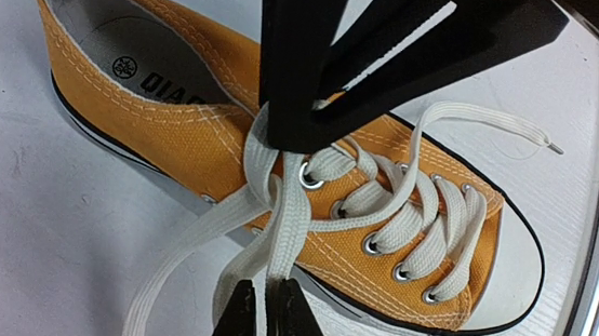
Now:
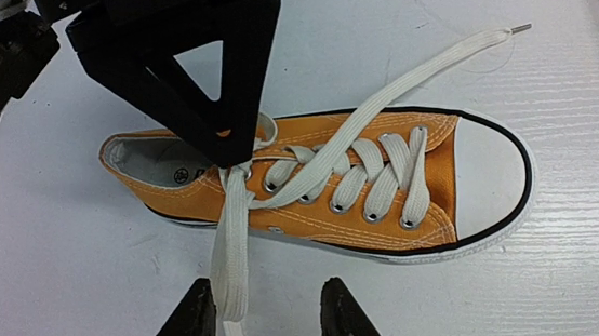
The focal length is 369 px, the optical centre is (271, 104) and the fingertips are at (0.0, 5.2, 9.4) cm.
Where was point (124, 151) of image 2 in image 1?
out of view
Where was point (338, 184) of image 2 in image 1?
[392, 219]
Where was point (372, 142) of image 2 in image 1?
[430, 180]
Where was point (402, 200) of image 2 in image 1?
[444, 269]
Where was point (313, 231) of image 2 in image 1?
[317, 261]
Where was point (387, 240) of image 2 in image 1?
[395, 305]
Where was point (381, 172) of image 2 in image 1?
[433, 224]
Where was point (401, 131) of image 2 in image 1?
[454, 181]
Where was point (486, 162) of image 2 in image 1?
[520, 261]
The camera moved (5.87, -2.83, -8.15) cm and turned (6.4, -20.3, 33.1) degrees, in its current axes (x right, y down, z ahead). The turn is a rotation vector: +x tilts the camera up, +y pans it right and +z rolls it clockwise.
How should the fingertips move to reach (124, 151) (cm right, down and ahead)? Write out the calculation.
Same point in image 1: out of view, so can't triangulate
Depth by eye: about 22.5 cm
Right of the camera: about -9.5 cm
Down from the camera: about 3.1 cm
From the fingertips = (right, down, depth) - fingertips = (-9.5, 3.1, 22.5) - (0.0, 5.2, 9.4) = (-9.5, -2.1, 13.1) cm
Between the fingers? no
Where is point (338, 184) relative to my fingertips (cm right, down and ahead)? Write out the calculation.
Same point in image 1: (392, 219)
Lens distortion: large, but it has little effect on this depth
Without the rotation = (392, 219) rotated by (-6.4, 20.3, -33.1) degrees = (640, 144)
Shift in x = 640 - 338 = 302 px
Pixels from centre = 640 - 271 = 369 px
Depth = (focal length * move right - pixels from centre * move ahead) / shift = (369 * 5.87 - 369 * (-8.15)) / 302 = (2166.03 - (-3007.35)) / 302 = 5173.38 / 302 = 17.1 cm
Right of the camera = (x - centre x) * depth / focal length = (338 - 271) * 17.1 / 369 = 3.1 cm
Down from the camera = (y - centre y) * depth / focal length = (184 - 104) * 17.1 / 369 = 3.7 cm
From the fingertips = (right, down, depth) - fingertips = (3.1, 3.7, 17.1) - (0.0, 5.2, 9.4) = (3.1, -1.5, 7.7) cm
Between the fingers? no
